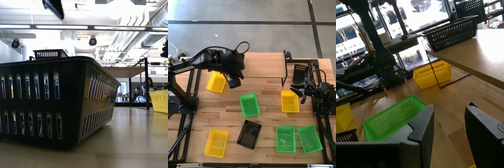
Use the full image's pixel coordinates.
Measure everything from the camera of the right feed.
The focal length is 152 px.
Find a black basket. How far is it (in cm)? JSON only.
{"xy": [452, 32], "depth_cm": 42.6}
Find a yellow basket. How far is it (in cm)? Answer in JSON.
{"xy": [432, 75], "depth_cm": 58.5}
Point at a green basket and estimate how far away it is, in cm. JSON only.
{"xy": [393, 118], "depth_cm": 42.0}
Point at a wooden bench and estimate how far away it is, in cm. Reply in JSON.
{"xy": [503, 53], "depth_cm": 25.3}
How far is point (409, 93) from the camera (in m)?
0.61
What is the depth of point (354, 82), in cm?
106.4
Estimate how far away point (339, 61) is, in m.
2.71
